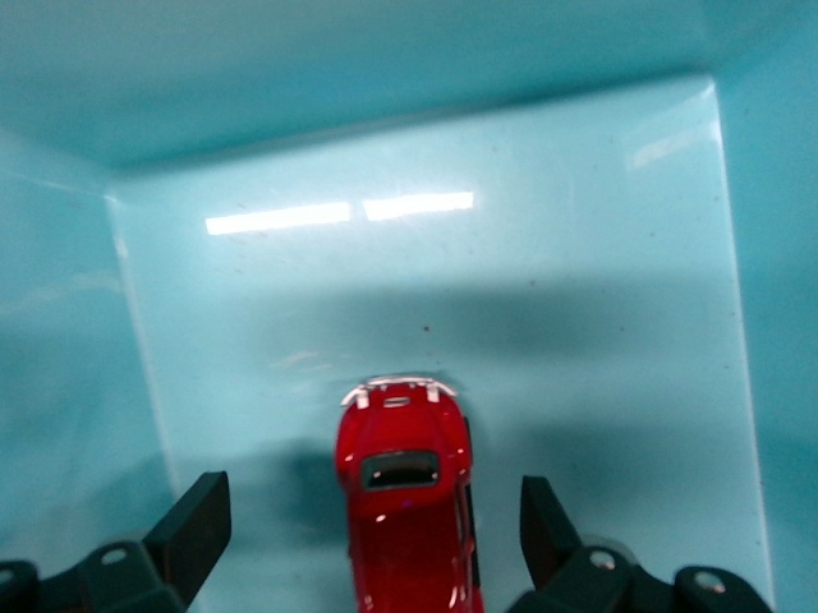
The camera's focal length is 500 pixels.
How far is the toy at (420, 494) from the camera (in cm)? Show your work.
Actual span: about 3.8 cm
Opposite edges: (347, 501), (469, 491)
Span in the image = sqrt((469 - 347)^2 + (501 - 491)^2) = 122 px
Distance = focal length * actual span / span in the image = 500 * 3.8 / 122 = 15.6 cm
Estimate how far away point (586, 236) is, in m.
0.175
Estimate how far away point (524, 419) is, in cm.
18.1
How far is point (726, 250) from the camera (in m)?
0.174
